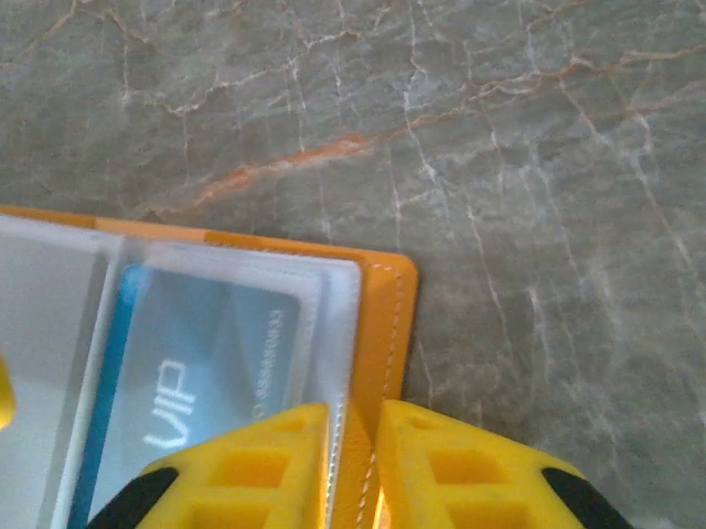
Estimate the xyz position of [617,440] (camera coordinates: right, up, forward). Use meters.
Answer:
(0.049, -0.034, 0.080)

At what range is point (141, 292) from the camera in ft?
0.369

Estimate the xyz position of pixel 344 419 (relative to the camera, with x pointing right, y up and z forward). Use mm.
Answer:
(-3, -34, 93)

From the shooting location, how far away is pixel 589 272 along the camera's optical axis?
0.281 feet

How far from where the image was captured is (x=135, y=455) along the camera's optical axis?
106mm

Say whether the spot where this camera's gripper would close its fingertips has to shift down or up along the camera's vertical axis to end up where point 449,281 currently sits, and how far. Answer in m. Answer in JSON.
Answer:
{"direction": "up", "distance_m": 0.031}

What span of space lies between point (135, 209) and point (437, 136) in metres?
0.094

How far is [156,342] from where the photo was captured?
0.356ft

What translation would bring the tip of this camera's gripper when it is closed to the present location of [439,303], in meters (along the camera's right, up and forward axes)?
(0.018, 0.026, 0.002)

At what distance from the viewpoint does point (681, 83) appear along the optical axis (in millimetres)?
85

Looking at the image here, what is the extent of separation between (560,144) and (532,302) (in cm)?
3.4

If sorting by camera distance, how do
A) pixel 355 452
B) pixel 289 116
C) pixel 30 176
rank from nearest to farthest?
pixel 355 452 < pixel 289 116 < pixel 30 176

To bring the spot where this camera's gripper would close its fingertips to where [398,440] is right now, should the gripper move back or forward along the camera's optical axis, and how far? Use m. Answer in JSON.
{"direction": "back", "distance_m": 0.020}

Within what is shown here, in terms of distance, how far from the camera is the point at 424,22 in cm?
10.7

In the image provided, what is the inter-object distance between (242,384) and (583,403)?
0.236ft

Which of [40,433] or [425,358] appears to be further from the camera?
[40,433]

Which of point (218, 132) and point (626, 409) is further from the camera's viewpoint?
point (218, 132)

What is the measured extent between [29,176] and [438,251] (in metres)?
0.150

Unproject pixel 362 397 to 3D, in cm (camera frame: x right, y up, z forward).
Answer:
(0.1, -3.0, 9.3)

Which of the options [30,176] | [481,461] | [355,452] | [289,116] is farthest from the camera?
[30,176]

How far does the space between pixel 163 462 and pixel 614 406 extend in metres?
0.080

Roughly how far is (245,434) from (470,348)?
1.90 inches

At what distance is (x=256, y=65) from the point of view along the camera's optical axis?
124 mm

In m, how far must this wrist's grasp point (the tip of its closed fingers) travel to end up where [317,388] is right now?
0.012

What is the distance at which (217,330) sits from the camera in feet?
0.336

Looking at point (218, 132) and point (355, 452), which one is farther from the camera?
point (218, 132)

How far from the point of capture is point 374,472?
91 millimetres
